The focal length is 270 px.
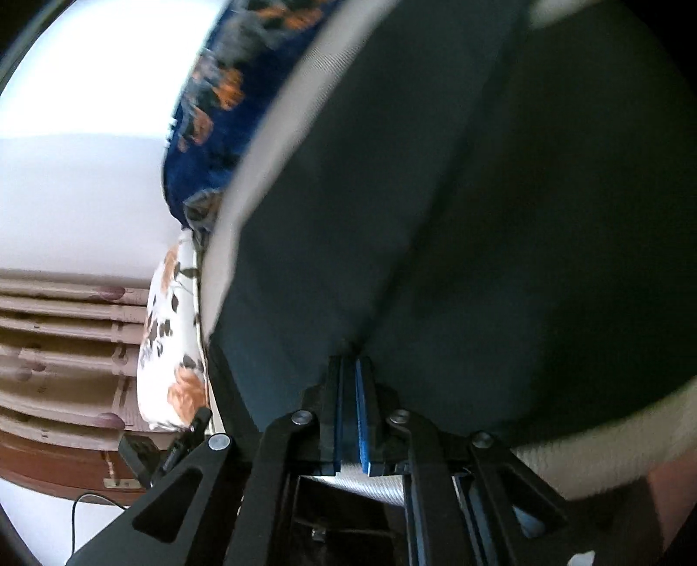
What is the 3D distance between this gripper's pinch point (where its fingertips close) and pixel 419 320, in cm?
4.3

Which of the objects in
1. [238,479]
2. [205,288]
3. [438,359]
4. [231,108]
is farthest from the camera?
[205,288]

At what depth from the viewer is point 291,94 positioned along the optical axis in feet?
0.985

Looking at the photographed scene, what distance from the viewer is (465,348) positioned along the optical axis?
0.368 feet

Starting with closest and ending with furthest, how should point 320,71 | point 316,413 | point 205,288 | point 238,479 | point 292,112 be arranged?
point 238,479 → point 316,413 → point 320,71 → point 292,112 → point 205,288

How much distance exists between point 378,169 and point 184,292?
659 millimetres

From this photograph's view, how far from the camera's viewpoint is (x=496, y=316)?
0.342 ft

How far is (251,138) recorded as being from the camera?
1.336 ft

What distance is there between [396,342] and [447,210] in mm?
75

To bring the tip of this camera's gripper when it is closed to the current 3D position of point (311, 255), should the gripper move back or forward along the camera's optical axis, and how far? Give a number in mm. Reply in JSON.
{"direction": "forward", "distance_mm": 74}

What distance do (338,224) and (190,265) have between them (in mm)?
640

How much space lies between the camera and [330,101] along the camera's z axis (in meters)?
0.212

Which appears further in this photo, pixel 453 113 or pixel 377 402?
pixel 453 113

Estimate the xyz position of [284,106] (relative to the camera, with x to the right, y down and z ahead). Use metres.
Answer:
(-0.091, -0.277, 0.313)

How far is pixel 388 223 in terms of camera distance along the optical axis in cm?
14.9

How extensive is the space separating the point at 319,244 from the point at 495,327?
137mm

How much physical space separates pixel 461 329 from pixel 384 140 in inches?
5.11

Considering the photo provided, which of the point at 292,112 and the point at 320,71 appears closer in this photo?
the point at 320,71

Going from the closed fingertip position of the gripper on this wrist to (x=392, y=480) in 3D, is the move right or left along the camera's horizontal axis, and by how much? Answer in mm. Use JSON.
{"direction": "right", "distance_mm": 25}

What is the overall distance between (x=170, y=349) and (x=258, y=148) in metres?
0.565

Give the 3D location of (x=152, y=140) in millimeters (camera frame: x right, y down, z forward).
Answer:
(-482, -384, 448)

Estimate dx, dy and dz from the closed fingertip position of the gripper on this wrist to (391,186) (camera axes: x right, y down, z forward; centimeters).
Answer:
(2.5, -10.2, 2.2)

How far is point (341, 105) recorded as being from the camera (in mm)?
197

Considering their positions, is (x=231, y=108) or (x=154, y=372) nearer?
(x=231, y=108)

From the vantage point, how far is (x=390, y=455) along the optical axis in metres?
0.065

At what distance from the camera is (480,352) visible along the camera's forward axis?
106mm

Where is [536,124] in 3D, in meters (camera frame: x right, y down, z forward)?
(0.098, -0.089, 0.091)
